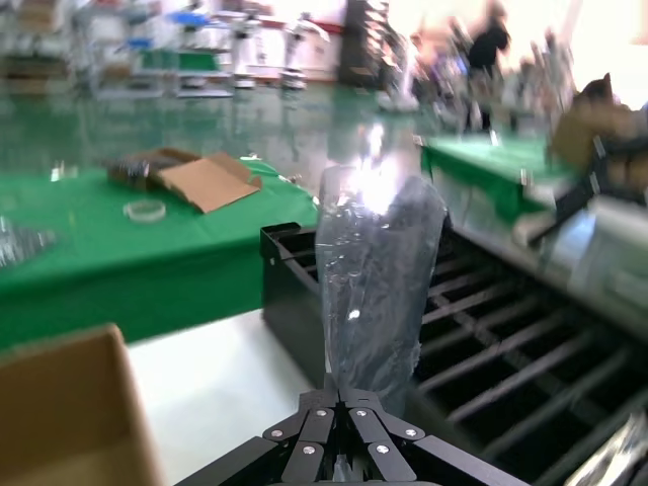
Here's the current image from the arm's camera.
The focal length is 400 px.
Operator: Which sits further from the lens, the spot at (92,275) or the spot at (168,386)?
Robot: the spot at (92,275)
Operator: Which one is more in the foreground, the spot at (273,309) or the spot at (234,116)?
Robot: the spot at (273,309)
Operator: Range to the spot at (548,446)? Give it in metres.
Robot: 0.383 metres
